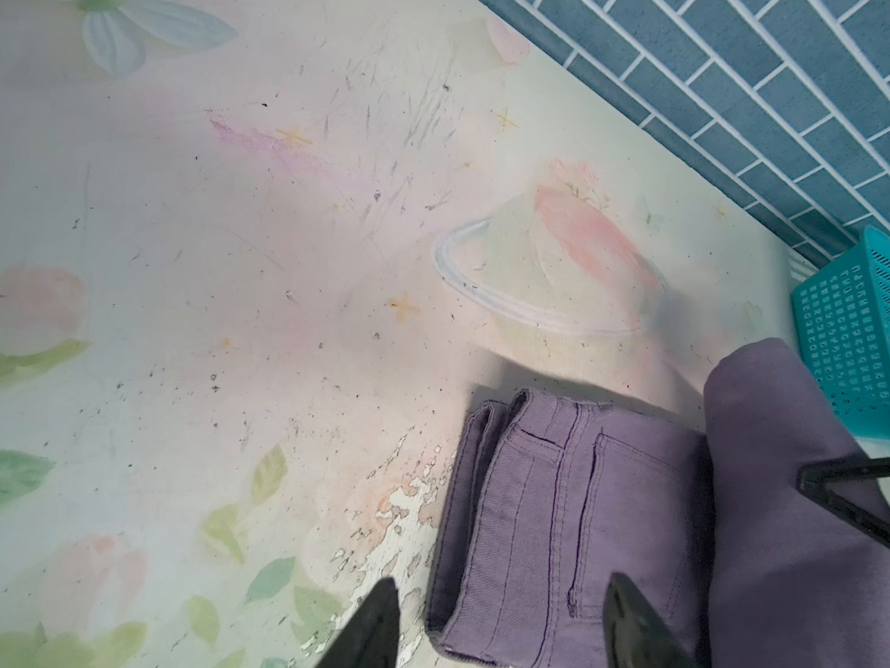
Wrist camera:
How far must the fingertips go to be at the back pocket?
[A] 258.0 cm [B] 56.0 cm [C] 120.2 cm [D] 26.1 cm
-> D
